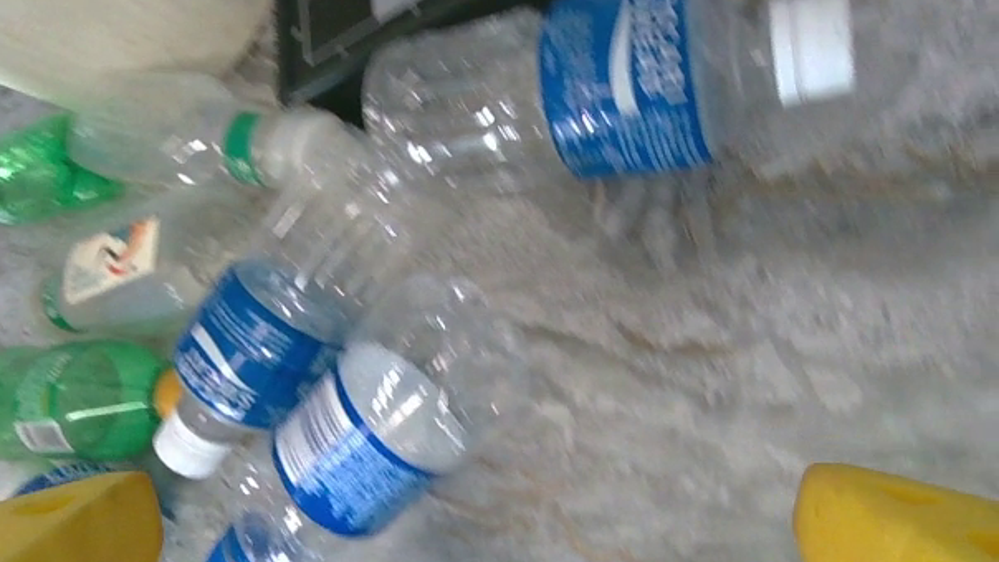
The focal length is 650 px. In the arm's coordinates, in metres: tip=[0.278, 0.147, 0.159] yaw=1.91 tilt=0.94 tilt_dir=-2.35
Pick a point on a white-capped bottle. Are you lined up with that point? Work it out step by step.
White-capped bottle: pixel (619, 75)
Spot straight below the gripper: (706, 499)
Gap right in the image ~ 0.007 m (measured in the arm's xy plane; from this camera angle, the point appears left of the landing spot)
Gap up in the image ~ 0.118 m
Image right, in the arm's axes = (cos(yaw), sin(yaw)) = (cos(1.91), sin(1.91)) = (-0.333, 0.943)
Image up, in the arm's axes = (-sin(yaw), cos(yaw)) = (-0.943, -0.333)
Move = gap right * image right + gap up * image up = 0.007 * (-0.333, 0.943) + 0.118 * (-0.943, -0.333) = (-0.114, -0.033) m
Goal = tip + move = (0.278, 0.147) + (-0.114, -0.033) = (0.164, 0.114) m
Length of the move = sqrt((-0.114)**2 + (-0.033)**2) = 0.119 m
Lined up (within 0.02 m)? 0.119 >= 0.02, so no
